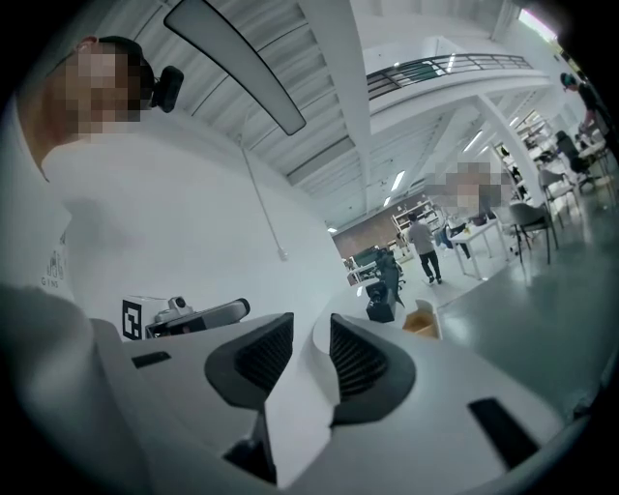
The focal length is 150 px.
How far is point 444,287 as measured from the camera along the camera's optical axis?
2.058m

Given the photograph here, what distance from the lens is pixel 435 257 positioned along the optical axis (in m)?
2.401

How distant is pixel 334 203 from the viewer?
4002mm

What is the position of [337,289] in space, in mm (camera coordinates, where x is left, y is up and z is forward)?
(-307, -582, 1798)

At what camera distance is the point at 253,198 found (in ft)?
3.467

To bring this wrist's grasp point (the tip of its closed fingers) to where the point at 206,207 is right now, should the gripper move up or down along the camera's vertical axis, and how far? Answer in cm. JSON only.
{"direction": "up", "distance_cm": 23.8}

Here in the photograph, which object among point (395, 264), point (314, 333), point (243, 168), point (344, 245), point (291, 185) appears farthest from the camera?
point (344, 245)

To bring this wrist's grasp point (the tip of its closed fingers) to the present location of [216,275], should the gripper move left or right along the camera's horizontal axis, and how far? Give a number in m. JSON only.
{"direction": "left", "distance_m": 0.401}

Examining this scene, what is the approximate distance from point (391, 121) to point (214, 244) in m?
2.330

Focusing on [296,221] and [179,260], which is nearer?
[179,260]

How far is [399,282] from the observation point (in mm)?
3481

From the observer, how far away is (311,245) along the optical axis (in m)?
1.725

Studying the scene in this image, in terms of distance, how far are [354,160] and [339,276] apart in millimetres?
2074

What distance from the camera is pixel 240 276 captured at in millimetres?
655

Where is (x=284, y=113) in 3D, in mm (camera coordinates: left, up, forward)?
(200, 928, 823)

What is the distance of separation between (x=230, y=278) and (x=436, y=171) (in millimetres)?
7091

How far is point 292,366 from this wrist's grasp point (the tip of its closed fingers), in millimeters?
805

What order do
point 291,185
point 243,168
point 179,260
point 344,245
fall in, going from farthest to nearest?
point 344,245 → point 291,185 → point 243,168 → point 179,260

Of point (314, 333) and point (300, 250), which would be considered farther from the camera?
point (300, 250)

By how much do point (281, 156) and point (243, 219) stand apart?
1.250 meters

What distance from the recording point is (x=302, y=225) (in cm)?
172.0

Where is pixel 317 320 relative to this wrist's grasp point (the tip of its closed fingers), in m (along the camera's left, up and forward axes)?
(-0.044, -0.537, 0.940)

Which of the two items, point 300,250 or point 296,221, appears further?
point 296,221

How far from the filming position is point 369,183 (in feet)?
10.695

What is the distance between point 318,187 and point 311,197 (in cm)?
35.3

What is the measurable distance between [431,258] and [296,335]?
9.848 feet

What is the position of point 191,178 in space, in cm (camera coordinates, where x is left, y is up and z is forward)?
(63.4, 34.5, 59.8)
